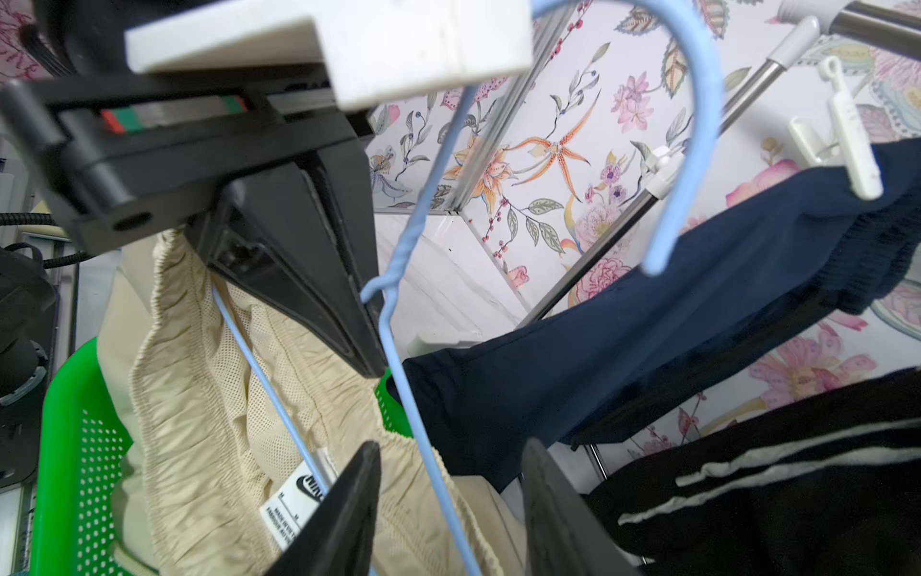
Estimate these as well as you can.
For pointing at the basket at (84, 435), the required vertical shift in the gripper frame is down.
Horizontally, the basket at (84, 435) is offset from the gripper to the left.
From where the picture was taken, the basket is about 0.25 m away.
